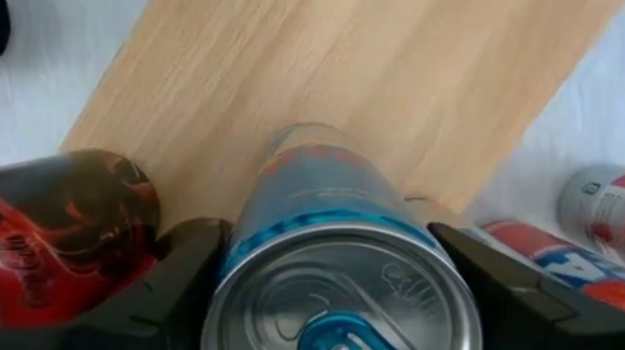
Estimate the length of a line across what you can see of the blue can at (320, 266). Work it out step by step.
Actual size ~ 4.3 cm
Edges: (222, 266), (452, 266)
Apparent size = 452 - 222 = 230 px
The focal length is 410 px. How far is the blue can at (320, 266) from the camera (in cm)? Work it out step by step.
Depth = focal length * actual size / apparent size = 410 * 4.3 / 230 = 7.7 cm
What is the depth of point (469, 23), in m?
0.203
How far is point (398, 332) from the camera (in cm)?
7.9
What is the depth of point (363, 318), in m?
0.078
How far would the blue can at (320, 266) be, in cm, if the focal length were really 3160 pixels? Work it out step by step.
Depth = focal length * actual size / apparent size = 3160 * 4.3 / 230 = 59.1 cm
